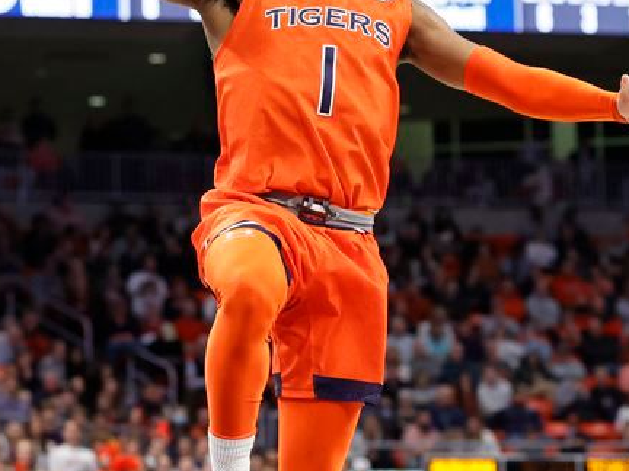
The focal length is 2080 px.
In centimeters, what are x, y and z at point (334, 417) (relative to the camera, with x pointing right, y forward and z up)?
(6, 672, -58)

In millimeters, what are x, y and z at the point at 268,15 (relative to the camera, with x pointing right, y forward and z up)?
(-149, 6757, 718)

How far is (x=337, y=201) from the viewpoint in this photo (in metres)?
6.76

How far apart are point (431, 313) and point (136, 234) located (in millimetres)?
4108

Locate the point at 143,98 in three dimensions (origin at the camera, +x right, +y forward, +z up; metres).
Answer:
(-2.88, 34.92, 2.31)

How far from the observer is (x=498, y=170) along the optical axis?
31438 mm

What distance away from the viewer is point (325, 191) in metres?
6.72

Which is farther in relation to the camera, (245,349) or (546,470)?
(546,470)

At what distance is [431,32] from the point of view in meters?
7.18

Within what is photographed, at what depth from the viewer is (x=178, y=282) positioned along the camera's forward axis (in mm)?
27015

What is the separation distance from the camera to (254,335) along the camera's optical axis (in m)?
6.35

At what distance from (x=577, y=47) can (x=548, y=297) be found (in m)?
5.25

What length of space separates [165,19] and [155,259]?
3.20m

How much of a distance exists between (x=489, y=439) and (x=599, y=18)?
7.51 m

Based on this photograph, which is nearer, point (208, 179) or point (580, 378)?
point (580, 378)

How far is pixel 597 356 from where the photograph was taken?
26234 mm

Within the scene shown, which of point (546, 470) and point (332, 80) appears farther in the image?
point (546, 470)

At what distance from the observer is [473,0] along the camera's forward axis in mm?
28146

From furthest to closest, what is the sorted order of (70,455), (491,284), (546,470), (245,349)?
(491,284) > (546,470) > (70,455) > (245,349)

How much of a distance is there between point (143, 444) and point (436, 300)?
7077 mm

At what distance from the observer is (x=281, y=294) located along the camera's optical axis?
636cm

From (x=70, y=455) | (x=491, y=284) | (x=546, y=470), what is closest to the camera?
(x=70, y=455)

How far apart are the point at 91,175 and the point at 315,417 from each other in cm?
2336
